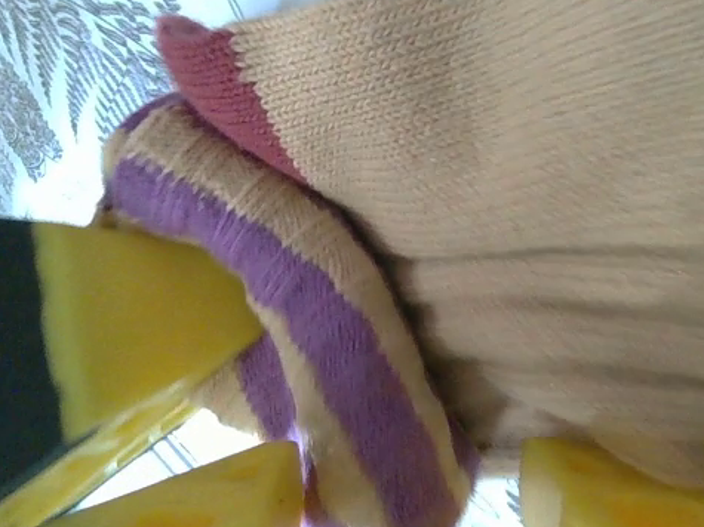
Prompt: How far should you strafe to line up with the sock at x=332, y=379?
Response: 0.5 inches left.

